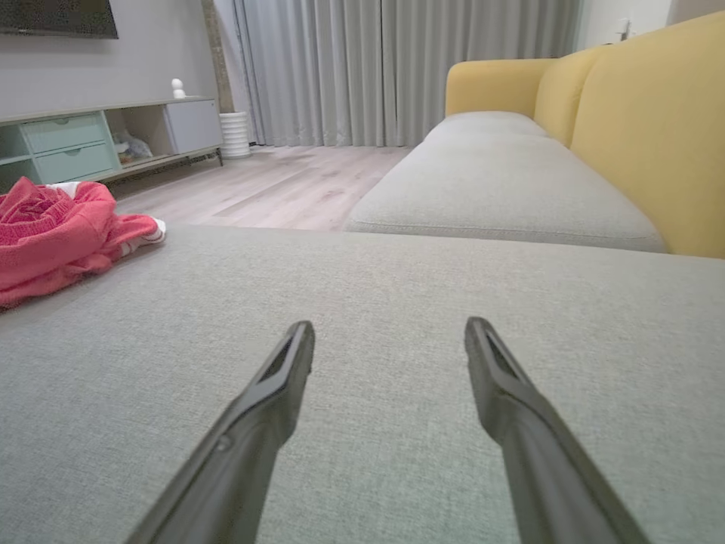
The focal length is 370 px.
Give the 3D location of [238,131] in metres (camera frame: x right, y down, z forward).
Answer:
(-1.056, -1.196, 3.337)

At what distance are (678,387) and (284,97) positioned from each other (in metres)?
4.18

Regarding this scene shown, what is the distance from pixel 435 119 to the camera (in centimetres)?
357.0

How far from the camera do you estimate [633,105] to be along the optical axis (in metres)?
0.85

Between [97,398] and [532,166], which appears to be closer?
[97,398]

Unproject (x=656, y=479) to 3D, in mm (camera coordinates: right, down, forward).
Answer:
(144, 101, 164)

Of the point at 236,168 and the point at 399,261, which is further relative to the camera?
the point at 236,168

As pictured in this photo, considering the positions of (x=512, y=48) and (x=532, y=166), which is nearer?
(x=532, y=166)

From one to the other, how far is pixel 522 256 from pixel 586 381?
0.652ft

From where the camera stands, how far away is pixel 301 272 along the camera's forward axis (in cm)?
37.7

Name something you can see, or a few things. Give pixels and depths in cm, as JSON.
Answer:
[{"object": "low TV cabinet", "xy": [51, 146], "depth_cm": 191.2}]

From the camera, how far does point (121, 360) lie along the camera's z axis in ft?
0.91

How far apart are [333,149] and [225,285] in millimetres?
3613

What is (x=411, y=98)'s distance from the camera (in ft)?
11.67

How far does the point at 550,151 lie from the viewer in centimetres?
107.4

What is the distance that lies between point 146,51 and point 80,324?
10.411 feet

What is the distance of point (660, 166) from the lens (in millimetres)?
672

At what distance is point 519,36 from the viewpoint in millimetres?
3127
